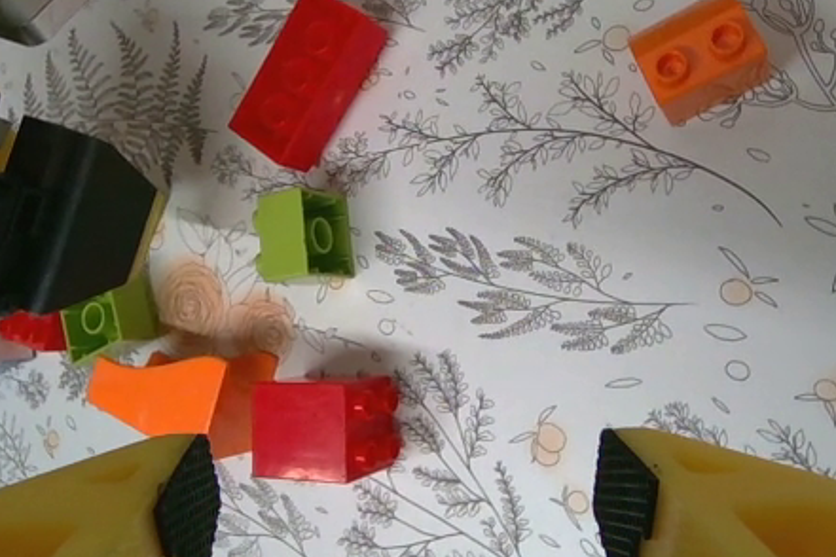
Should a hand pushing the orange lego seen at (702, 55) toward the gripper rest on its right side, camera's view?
yes
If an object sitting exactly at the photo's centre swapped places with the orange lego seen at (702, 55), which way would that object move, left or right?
right
